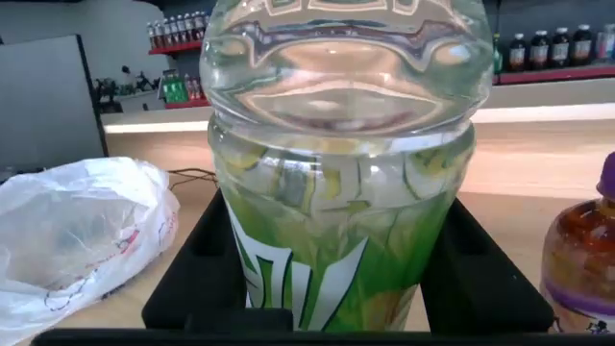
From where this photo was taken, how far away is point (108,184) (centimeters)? 56.5 cm
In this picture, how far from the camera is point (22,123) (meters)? 0.743 m
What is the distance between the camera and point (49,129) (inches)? 28.7 in
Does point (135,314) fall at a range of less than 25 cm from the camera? no
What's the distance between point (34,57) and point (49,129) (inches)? 6.1 in
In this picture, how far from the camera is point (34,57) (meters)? 0.689 m
